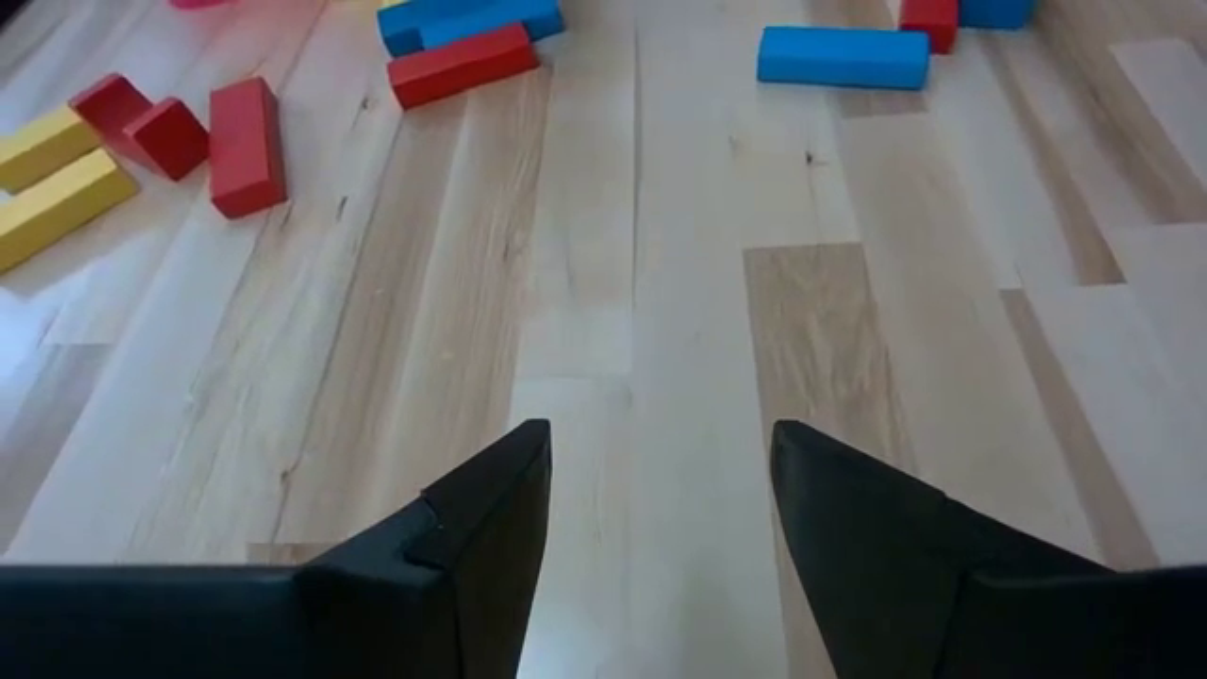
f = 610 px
**how wide the red block at pixel <434, 74> is? I need it in centimetres.**
2.5

**What's the depth of the red block at pixel <434, 74> in this frame? I need it in centimetres.**
31.0

**Measure longest side of the red block at pixel <434, 74>. I need it in centimetres.**
7.3

**Could you estimate how far the yellow block at pixel <68, 198> is from the camera? I need it in centimetres.**
28.9

